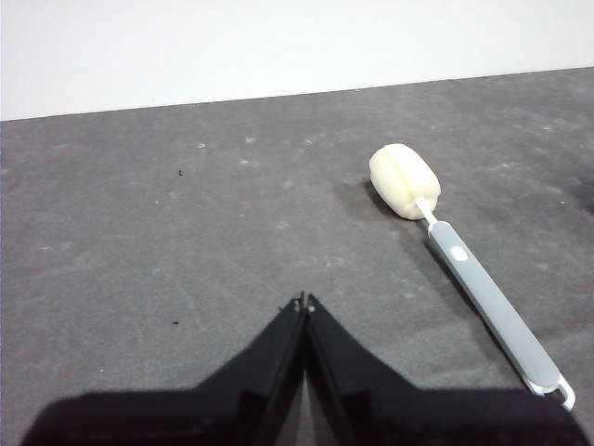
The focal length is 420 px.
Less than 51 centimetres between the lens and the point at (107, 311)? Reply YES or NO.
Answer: YES.
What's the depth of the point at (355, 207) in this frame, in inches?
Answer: I'd say 16 inches.
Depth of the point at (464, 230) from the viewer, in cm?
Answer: It's about 38 centimetres away.
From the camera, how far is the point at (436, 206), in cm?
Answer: I'd say 42 centimetres.
